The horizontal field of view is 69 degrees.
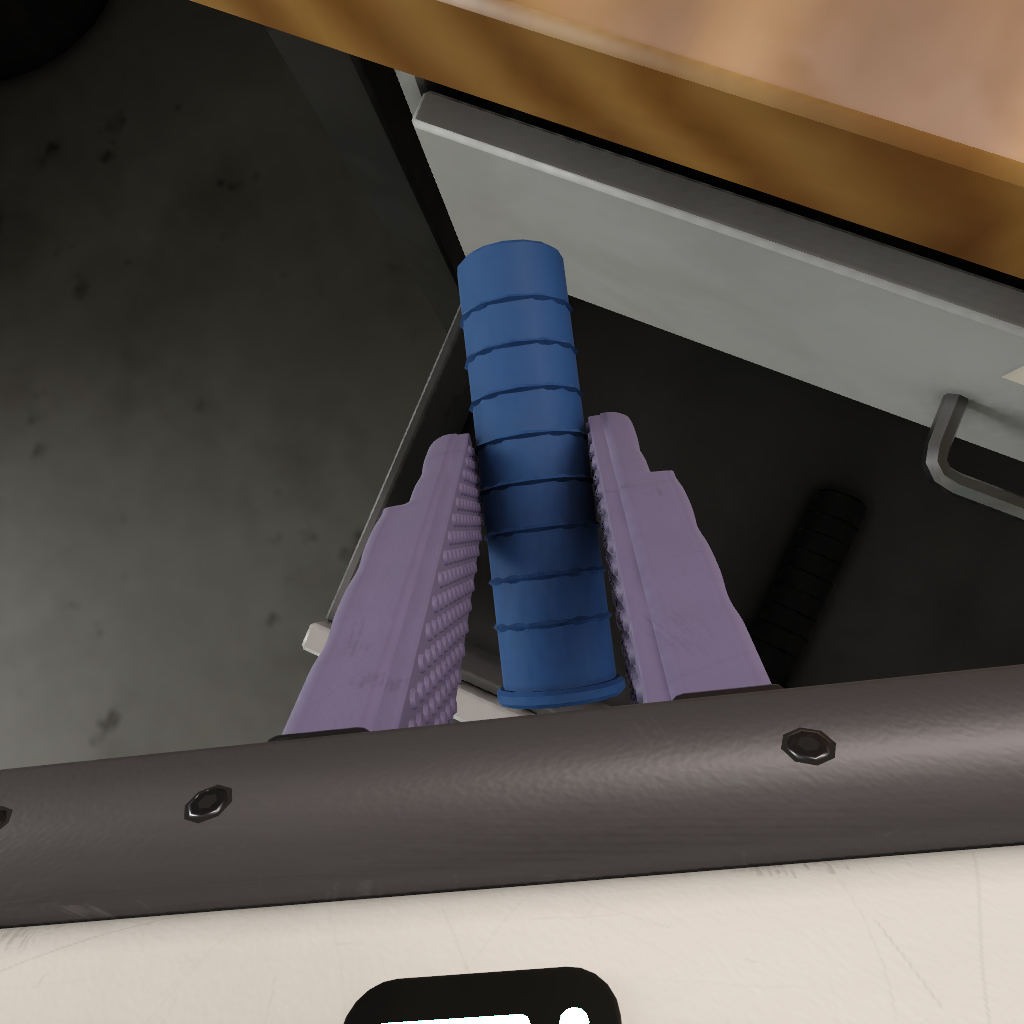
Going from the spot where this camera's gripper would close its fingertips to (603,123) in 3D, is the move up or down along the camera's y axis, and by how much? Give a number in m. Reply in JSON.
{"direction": "up", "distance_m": 0.091}

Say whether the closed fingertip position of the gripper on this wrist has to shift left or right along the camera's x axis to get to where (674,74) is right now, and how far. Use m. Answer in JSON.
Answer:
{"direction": "right", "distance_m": 0.031}

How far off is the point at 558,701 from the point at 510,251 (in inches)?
4.52

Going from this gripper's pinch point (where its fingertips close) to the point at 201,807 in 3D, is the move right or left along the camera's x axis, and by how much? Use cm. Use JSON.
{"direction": "left", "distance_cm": 3.7}

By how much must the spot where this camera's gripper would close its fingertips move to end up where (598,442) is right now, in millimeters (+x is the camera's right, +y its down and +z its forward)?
(15, -4, -26)

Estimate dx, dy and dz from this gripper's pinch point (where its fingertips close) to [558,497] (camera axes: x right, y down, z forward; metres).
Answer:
(0.005, 0.010, -0.020)

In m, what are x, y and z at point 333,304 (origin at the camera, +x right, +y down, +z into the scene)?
(-0.275, -0.320, 1.152)

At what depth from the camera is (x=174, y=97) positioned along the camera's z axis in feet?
3.982

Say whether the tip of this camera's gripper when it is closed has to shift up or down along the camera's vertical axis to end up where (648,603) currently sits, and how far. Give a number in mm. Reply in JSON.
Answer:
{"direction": "down", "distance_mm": 27}

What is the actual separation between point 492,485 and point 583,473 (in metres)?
0.024

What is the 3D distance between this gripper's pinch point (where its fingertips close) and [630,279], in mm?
158

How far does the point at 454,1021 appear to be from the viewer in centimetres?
5.0

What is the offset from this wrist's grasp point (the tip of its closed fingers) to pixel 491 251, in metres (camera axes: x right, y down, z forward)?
(-0.012, -0.055, -0.013)

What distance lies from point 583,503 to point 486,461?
0.090 feet

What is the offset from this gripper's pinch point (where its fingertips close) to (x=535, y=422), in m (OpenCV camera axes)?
(0.000, -0.009, -0.018)

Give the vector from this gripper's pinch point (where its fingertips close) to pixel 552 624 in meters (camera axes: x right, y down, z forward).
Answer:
(0.004, 0.041, -0.024)

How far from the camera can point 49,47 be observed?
48.17 inches

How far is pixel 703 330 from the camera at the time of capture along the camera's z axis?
1.157ft

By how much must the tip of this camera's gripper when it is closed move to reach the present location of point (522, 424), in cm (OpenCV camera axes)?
(-0.4, -0.9, -1.8)

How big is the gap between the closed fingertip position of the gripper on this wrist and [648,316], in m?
0.186
